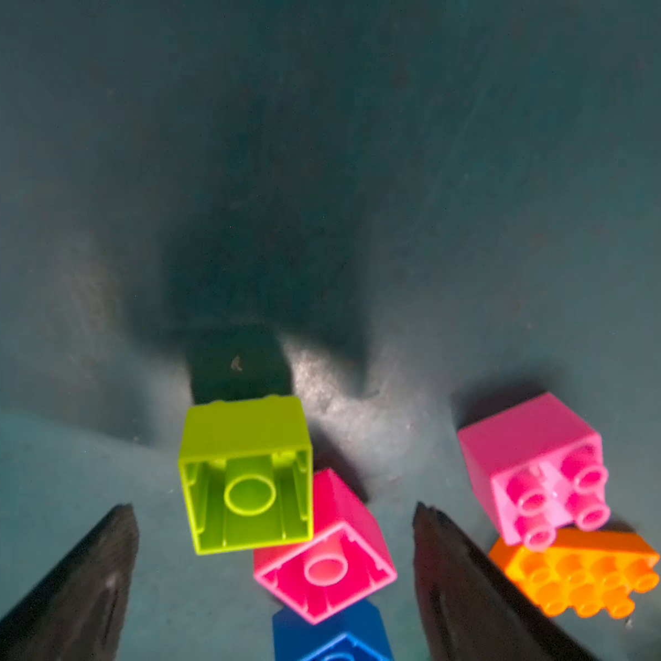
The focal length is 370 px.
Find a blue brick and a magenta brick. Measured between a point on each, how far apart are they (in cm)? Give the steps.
Blue brick: pixel (332, 634), depth ~ 12.0 cm
Magenta brick: pixel (327, 560), depth ~ 11.2 cm
Difference across the image ~ 2.8 cm
Depth difference = 12.0 - 11.2 = 0.8 cm
Distance = sqrt(difference across the image**2 + depth difference**2) = sqrt(2.8**2 + 0.8**2) = 2.9 cm
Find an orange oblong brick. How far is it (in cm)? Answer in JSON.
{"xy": [579, 573], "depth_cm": 13.6}
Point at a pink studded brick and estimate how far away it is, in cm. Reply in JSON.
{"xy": [538, 458], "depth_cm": 10.2}
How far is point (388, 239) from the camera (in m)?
0.092
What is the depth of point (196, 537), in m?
0.092
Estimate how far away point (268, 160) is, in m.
0.083
